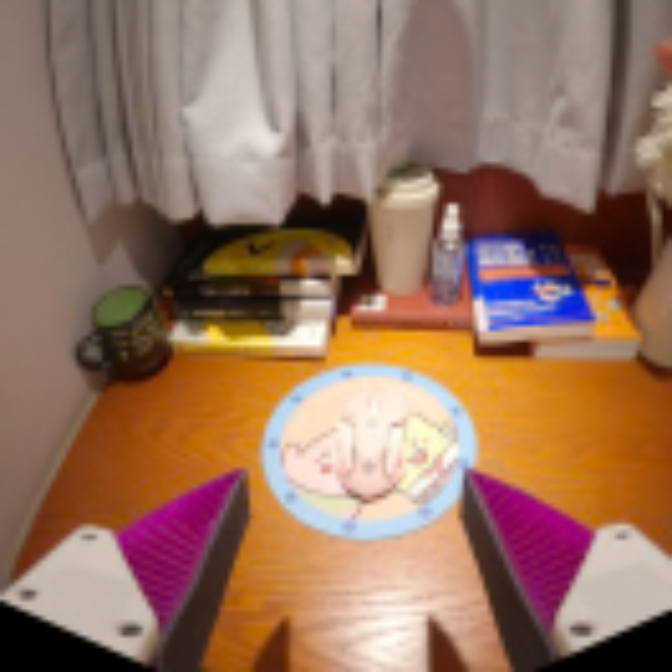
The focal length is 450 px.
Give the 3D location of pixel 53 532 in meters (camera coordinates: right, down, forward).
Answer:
(-0.312, 0.223, 0.380)

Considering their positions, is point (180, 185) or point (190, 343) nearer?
point (180, 185)

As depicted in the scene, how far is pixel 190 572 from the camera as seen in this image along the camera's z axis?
3.73 inches

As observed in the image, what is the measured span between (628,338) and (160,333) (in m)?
0.590

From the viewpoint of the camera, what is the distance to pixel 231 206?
41.5 centimetres

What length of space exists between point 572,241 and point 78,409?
0.749 meters

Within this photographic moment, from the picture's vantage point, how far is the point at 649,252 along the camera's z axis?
1.944ft

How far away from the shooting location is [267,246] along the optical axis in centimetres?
58.9

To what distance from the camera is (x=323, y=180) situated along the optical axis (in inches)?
17.11

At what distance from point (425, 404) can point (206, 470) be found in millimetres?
246

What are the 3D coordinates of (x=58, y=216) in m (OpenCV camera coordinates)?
(-0.329, -0.134, 0.437)

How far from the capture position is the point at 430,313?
0.558 meters

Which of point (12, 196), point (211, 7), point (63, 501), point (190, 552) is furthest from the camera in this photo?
point (63, 501)

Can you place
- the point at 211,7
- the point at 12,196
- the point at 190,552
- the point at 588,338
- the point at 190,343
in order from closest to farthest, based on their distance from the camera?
the point at 190,552 → the point at 211,7 → the point at 12,196 → the point at 588,338 → the point at 190,343

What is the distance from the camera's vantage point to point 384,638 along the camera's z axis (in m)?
0.301

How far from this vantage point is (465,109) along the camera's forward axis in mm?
454

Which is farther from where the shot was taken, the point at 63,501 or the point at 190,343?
the point at 190,343

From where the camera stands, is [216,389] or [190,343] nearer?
[216,389]

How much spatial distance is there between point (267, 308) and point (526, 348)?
333mm

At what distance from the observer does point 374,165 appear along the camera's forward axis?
1.422 feet

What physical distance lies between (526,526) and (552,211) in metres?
0.599

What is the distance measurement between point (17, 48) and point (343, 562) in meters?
0.611

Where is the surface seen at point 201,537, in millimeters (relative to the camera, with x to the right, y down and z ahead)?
(-38, 57, 112)
